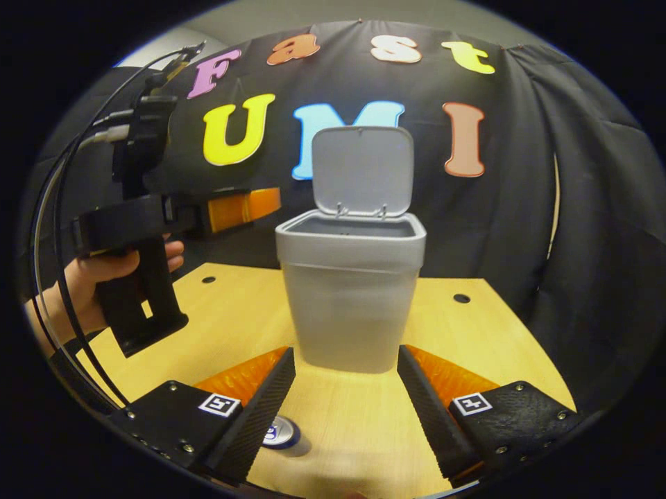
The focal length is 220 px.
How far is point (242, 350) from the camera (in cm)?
35.7
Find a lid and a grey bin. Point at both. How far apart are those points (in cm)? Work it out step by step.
Lid: at (361, 158), depth ~ 38.1 cm
Grey bin: at (352, 243), depth ~ 24.8 cm
Gap in the image plane ~ 19.5 cm
Depth gap = 38.1 - 24.8 = 13.3 cm
Total distance = sqrt(gap in the image plane**2 + depth gap**2) = sqrt(19.5**2 + 13.3**2) = 23.6 cm
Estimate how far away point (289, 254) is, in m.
0.271
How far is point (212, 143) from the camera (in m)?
0.599
